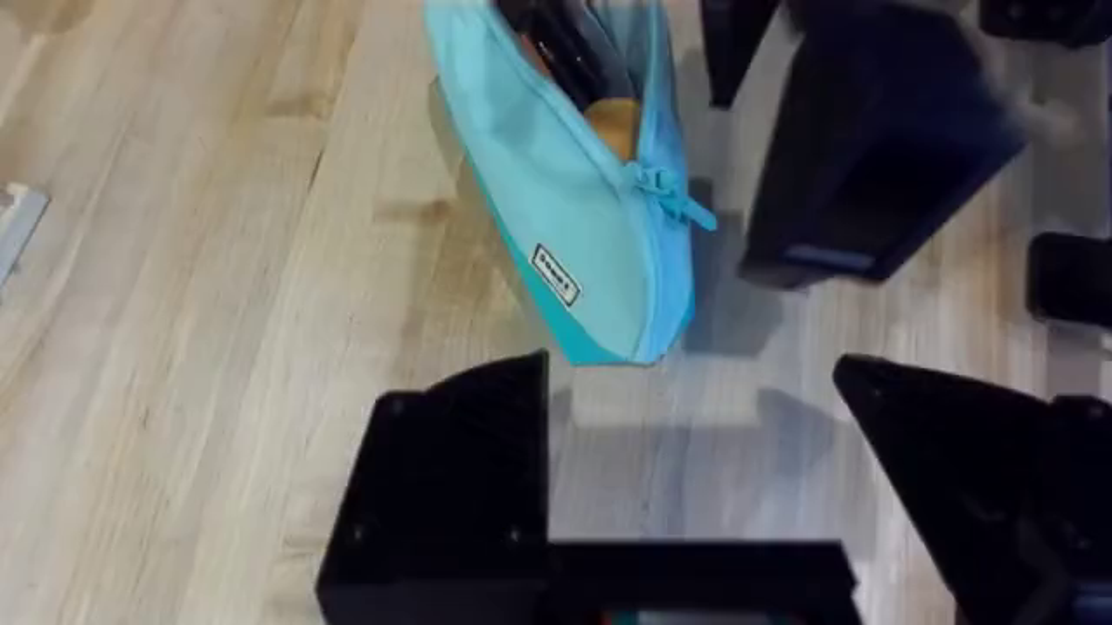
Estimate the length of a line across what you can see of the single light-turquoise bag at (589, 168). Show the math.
Actual size ~ 10.7 cm
Edges: (483, 195), (682, 146)
Size in pixels = sqrt((682 - 483)**2 + (195 - 146)**2) = 205 px
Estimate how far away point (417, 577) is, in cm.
9.9
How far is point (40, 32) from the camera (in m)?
0.44
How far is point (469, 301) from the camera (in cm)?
35.9
